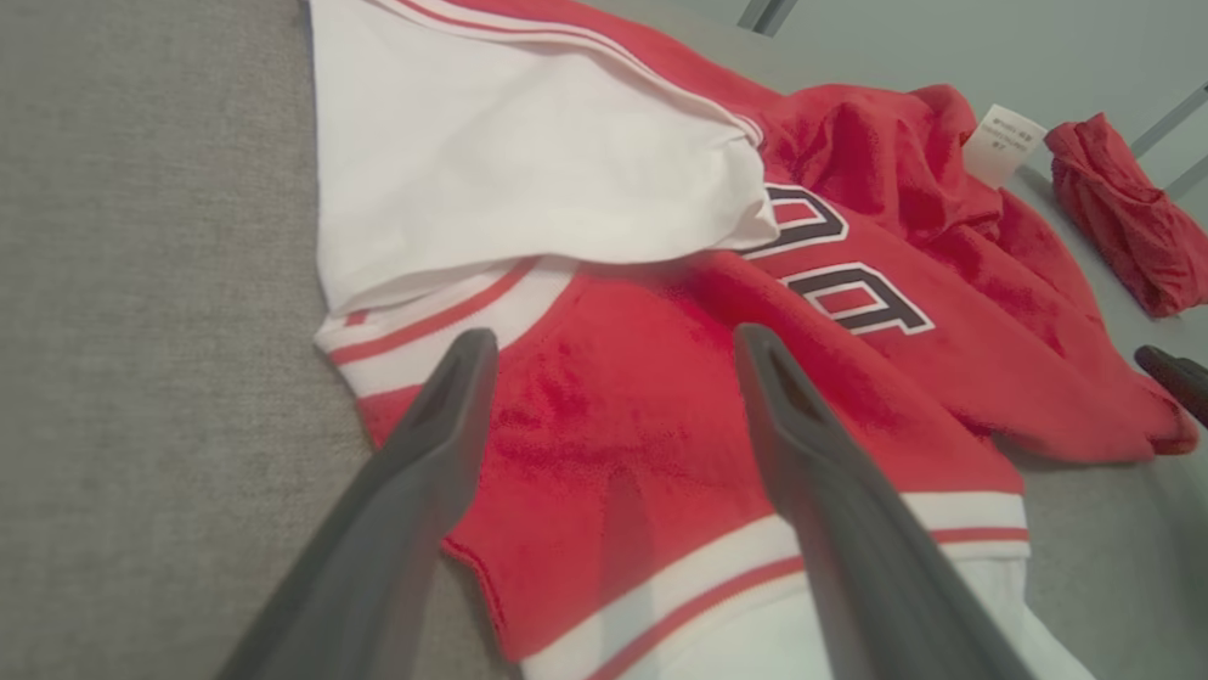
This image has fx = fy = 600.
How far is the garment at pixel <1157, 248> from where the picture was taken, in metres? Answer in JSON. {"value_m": 0.374}
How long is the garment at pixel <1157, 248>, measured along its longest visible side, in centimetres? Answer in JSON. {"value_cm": 15.2}
